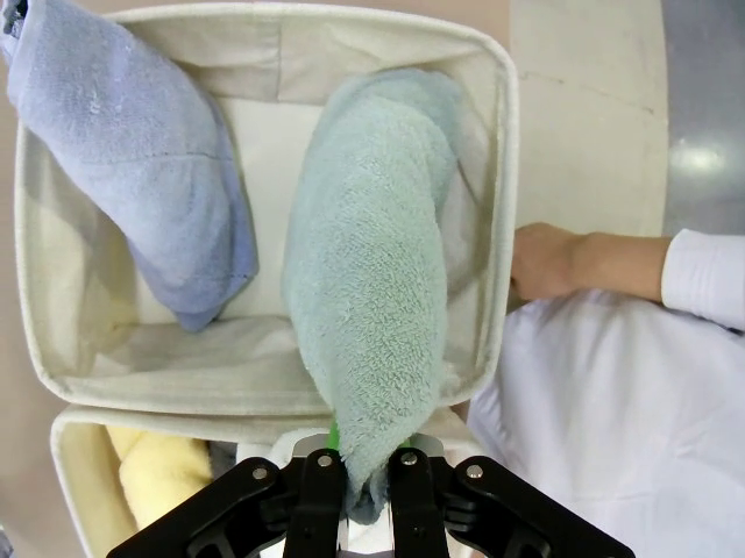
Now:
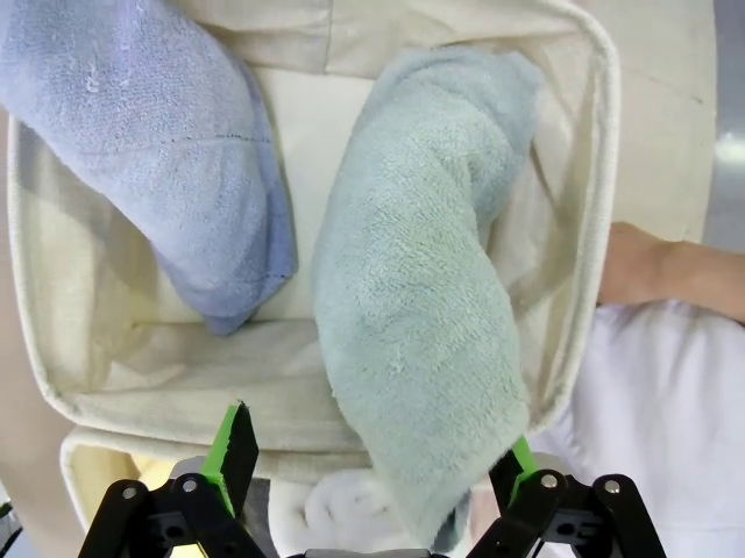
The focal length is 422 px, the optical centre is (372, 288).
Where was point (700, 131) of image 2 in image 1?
[652, 141]
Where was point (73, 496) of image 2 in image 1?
[62, 479]
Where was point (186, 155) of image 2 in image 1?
[164, 167]
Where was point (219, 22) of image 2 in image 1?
[189, 59]
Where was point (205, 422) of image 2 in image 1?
[180, 395]
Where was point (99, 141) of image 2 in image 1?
[97, 153]
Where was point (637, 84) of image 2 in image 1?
[587, 99]
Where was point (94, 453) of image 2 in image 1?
[79, 436]
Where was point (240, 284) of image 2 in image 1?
[208, 281]
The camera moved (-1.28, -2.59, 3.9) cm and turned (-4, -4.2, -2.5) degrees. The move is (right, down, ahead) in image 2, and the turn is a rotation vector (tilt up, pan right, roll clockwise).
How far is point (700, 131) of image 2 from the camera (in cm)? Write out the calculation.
In image 1: (652, 141)
Lens distortion: too large to triangulate
Depth: about 109.3 cm
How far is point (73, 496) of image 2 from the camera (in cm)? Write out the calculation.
In image 1: (62, 479)
Lens distortion: too large to triangulate
Depth: about 18.8 cm
